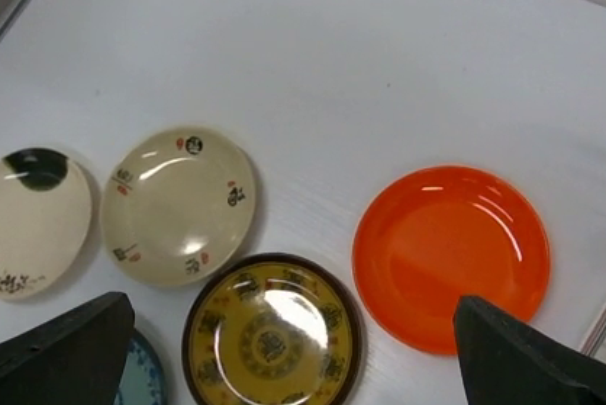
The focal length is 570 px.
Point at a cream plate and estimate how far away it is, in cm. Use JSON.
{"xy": [21, 237], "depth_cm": 55.5}
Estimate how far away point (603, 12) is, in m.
0.489
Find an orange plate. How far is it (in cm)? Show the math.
Pixel: (450, 231)
Endpoints: (361, 297), (536, 215)
Span in the image = √((536 - 361)² + (297 - 215)²) = 193 px
Real span ≈ 15.0 cm
Depth = focal length · real span / span in the image = 570 · 15.0 / 193 = 44.3 cm
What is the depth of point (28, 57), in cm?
62.0
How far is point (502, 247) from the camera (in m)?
0.449
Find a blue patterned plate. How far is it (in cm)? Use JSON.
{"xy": [141, 404], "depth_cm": 48.1}
